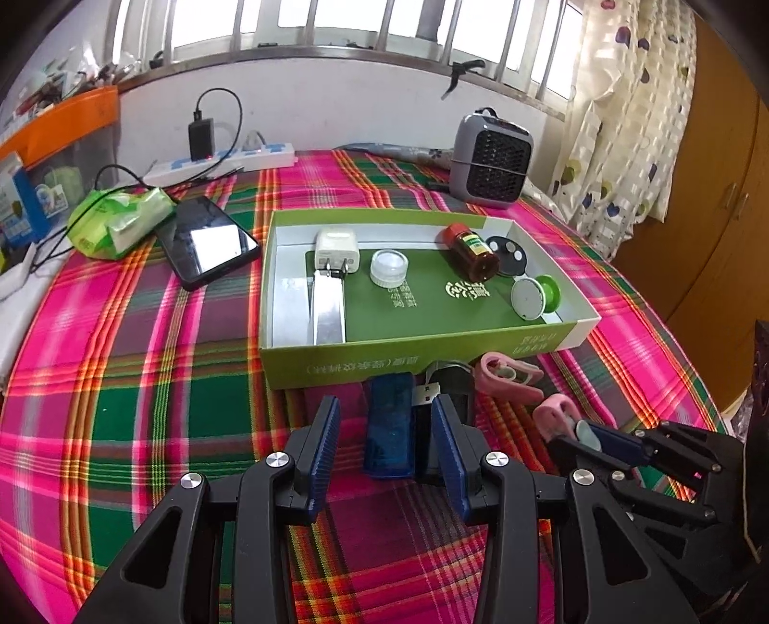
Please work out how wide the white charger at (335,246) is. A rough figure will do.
The white charger at (335,246) has a width of 0.03 metres.
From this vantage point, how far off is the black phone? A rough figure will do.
The z-distance from the camera to the black phone is 0.22 metres.
